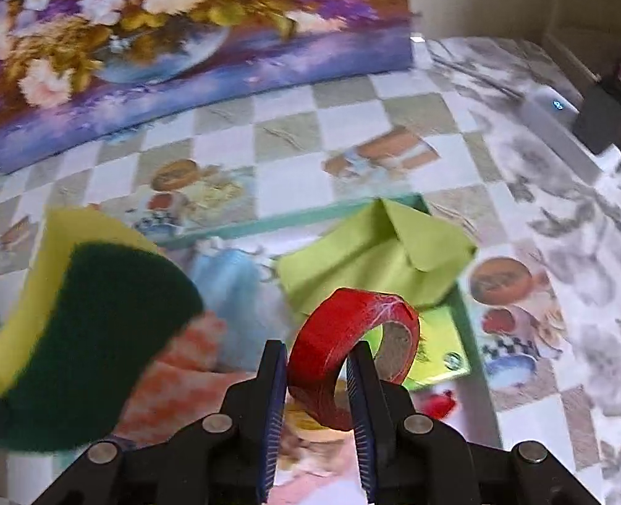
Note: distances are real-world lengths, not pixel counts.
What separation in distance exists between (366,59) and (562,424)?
399mm

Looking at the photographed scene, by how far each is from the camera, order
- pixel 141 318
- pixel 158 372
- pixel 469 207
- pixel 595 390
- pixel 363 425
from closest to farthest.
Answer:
1. pixel 363 425
2. pixel 141 318
3. pixel 158 372
4. pixel 595 390
5. pixel 469 207

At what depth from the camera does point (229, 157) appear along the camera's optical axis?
14.05 inches

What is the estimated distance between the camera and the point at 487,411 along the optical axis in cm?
19.7

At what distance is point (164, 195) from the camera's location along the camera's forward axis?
348mm

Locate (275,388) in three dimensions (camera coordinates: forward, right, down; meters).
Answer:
(0.096, -0.009, 0.036)

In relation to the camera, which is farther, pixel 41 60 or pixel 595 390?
pixel 41 60

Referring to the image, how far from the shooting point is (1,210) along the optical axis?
393 millimetres

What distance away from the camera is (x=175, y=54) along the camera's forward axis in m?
0.36

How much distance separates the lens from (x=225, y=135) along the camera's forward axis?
0.38 meters

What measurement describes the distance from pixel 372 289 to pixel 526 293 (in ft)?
0.41

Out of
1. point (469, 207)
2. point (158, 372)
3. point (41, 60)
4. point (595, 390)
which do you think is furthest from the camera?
point (41, 60)

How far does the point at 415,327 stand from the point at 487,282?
14.8 cm

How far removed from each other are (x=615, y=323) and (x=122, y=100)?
1.804 feet

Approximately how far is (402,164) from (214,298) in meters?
0.20

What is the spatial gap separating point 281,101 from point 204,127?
0.293ft

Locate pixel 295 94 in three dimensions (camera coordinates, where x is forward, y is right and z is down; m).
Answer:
(0.394, -0.017, -0.175)

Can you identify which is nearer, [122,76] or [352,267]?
[352,267]

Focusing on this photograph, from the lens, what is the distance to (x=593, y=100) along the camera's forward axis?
243 mm

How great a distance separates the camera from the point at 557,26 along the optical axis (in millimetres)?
404

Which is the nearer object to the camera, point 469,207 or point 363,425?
point 363,425

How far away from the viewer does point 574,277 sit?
0.25m

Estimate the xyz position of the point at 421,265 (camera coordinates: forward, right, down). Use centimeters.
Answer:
(24.0, 7.2, 0.9)
